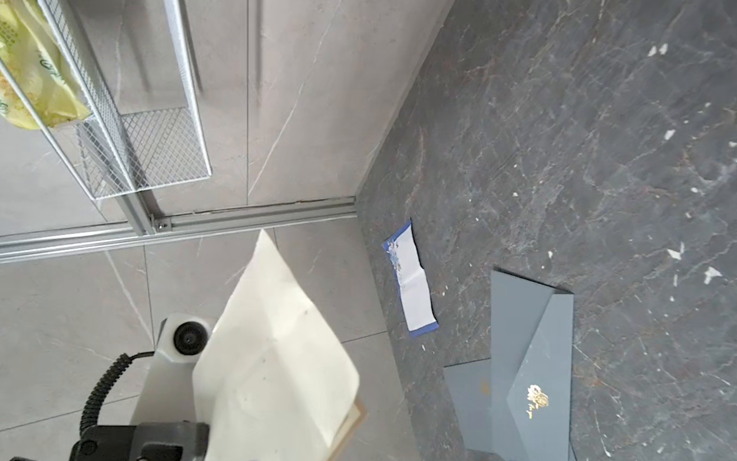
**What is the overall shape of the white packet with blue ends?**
A narrow rectangle

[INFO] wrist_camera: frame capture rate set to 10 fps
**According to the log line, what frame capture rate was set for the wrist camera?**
The frame capture rate was set to 10 fps.

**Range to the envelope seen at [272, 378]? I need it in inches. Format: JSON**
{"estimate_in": 6.7}

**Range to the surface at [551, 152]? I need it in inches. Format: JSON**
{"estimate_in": 14.0}

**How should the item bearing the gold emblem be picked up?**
It should be gripped gently by an edge so that the paper is not creased.

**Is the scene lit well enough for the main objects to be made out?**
Yes, the lighting is bright enough for the main objects to be seen clearly.

